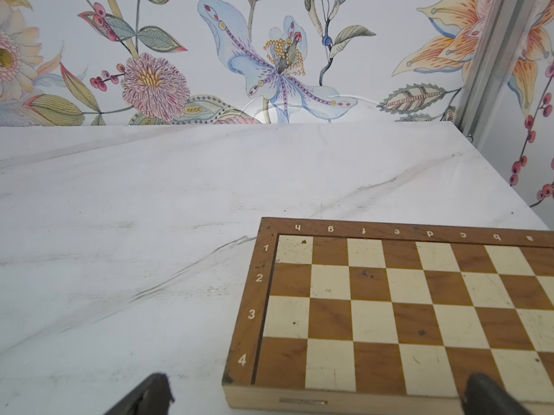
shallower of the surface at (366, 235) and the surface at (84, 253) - the surface at (366, 235)
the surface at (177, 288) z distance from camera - 237 mm
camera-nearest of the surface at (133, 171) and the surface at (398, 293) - the surface at (398, 293)
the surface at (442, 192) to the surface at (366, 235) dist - 143 mm
